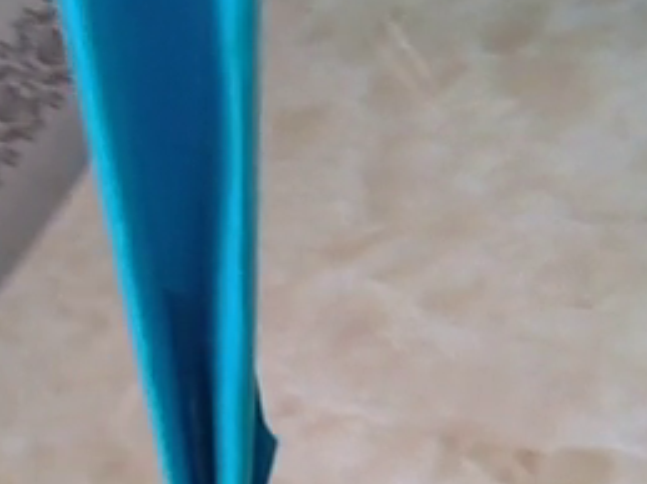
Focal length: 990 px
(1) If you measured from the camera, would point (21, 370) or point (595, 313) be closer?
Solution: It looks like point (595, 313) is nearer.
(2) Depth estimate for point (455, 460), please. No need to be exact.
Solution: 39 cm.
(3) Now find how far point (595, 313) is from point (563, 412). No need to be exact.
Solution: They're about 5 cm apart.
(4) What's the camera depth reading for point (563, 412)? No need to be exact.
Solution: Looks like 37 cm.
(5) camera to point (328, 140) distance pls
No need to be exact.
Solution: It's roughly 59 cm from the lens.
(6) Please report the distance between the lens and point (625, 123). No need to be exact.
Solution: 45 cm, roughly.
(7) i need the depth for point (640, 372)
No need to be exact.
Solution: 36 cm, roughly.
